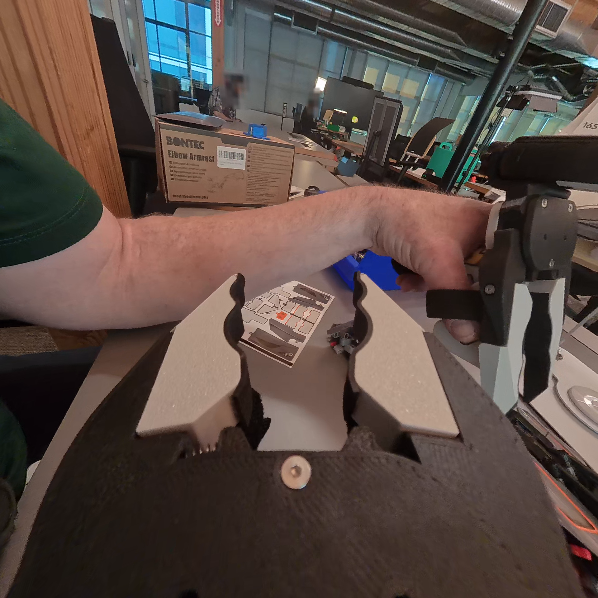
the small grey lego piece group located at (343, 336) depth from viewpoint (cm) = 29
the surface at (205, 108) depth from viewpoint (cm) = 360
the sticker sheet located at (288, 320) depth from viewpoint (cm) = 33
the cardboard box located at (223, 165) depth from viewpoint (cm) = 54
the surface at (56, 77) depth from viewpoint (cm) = 36
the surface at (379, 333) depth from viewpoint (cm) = 9
